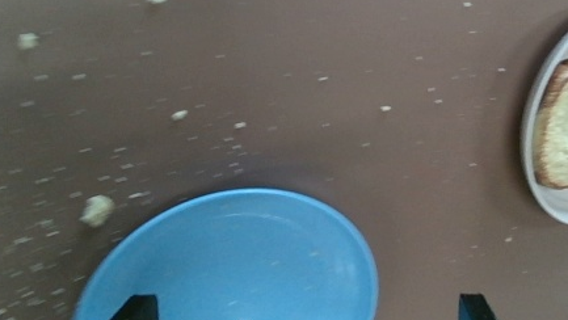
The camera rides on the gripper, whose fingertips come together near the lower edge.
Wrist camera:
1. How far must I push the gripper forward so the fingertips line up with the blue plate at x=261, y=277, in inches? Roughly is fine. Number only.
7
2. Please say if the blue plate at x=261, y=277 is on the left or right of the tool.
left
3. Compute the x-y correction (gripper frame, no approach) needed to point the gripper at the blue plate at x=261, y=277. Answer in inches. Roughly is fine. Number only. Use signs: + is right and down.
-2, 3
